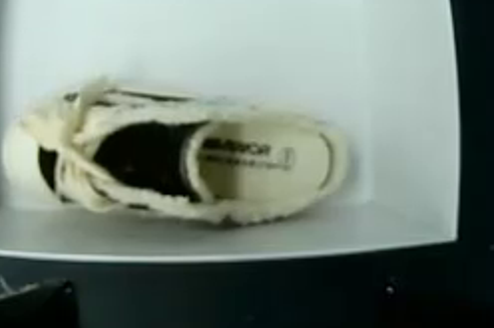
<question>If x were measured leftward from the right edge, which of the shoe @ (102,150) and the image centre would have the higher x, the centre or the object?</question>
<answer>the object</answer>
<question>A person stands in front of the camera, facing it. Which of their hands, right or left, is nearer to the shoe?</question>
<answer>right</answer>
